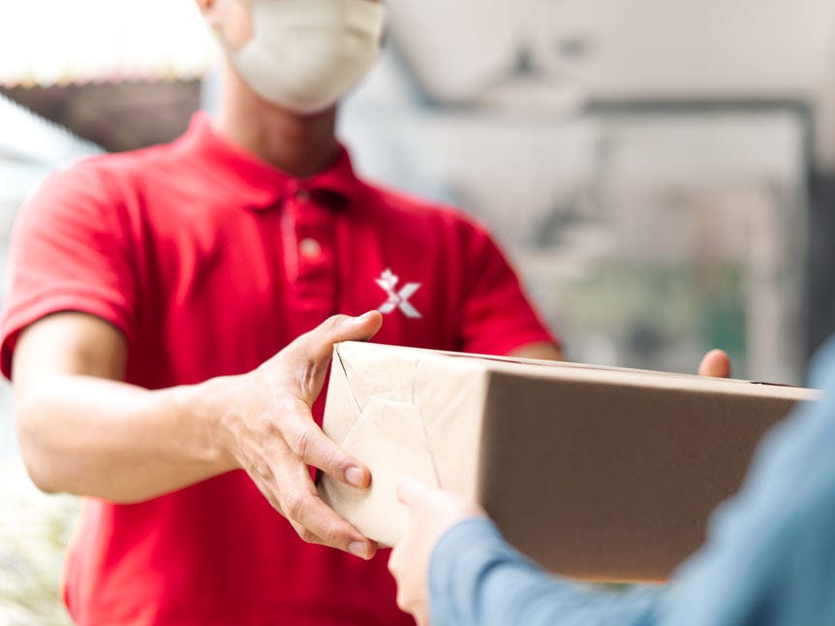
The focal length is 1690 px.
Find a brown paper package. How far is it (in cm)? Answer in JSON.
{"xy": [548, 451], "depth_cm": 109.6}
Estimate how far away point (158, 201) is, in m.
1.608
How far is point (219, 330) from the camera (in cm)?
155.7
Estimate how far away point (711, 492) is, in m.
1.155
